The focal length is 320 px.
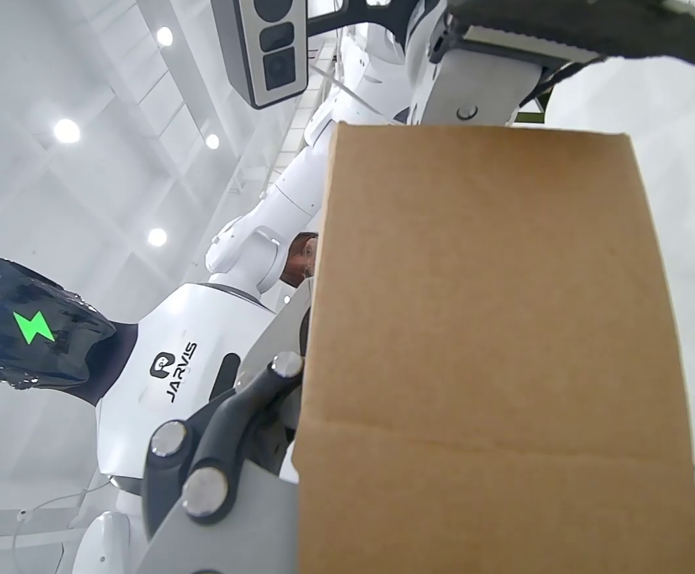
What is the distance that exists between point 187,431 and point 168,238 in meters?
4.88

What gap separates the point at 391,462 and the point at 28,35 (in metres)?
4.76

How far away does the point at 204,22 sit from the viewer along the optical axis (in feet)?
13.37

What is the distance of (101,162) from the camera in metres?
3.39

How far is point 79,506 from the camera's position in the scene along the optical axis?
3.37 meters

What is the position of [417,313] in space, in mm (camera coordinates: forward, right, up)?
(62, 14, -5)

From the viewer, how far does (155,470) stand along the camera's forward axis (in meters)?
0.07

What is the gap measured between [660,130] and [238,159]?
19.231ft

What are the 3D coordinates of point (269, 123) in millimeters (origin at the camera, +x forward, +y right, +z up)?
(5701, -1493, 3090)

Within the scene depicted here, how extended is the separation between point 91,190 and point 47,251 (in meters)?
0.82

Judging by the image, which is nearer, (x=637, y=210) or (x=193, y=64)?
(x=637, y=210)

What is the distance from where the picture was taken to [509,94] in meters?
0.11

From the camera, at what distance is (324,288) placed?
64mm

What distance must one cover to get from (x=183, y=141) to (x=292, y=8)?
16.567 feet

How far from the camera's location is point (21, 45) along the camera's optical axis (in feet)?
8.35

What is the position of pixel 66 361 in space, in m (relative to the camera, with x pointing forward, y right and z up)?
(0.419, -0.403, -0.107)

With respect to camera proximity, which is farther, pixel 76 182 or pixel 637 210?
pixel 76 182

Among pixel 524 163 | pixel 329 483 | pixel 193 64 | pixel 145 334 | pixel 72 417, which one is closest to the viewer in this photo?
pixel 329 483

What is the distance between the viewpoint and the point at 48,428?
324.0 centimetres

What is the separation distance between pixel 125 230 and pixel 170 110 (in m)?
1.72

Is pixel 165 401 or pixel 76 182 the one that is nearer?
pixel 165 401

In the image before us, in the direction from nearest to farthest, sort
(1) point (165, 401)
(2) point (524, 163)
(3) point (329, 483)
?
(3) point (329, 483) < (2) point (524, 163) < (1) point (165, 401)

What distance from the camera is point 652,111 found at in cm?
27.0
